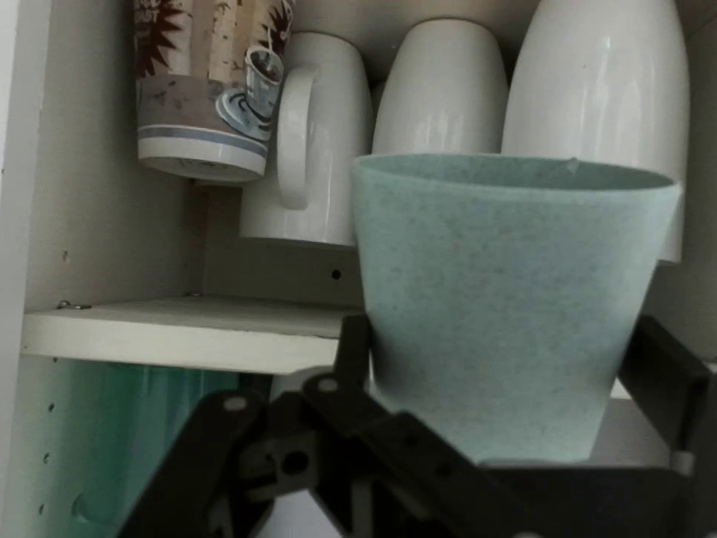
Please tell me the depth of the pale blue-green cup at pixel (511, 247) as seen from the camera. about 11.6 centimeters
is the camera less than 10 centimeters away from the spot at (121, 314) nope
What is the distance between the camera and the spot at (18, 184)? about 23.3 centimeters
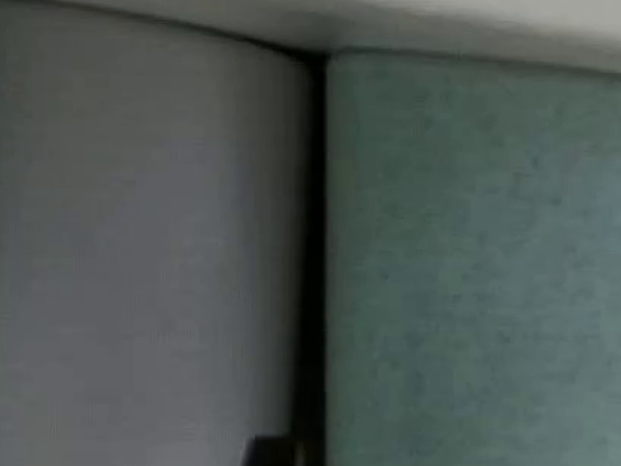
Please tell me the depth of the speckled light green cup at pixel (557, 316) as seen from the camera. about 16.0 centimeters
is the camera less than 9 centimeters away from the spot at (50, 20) nope
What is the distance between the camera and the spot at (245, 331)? about 18.7 centimeters
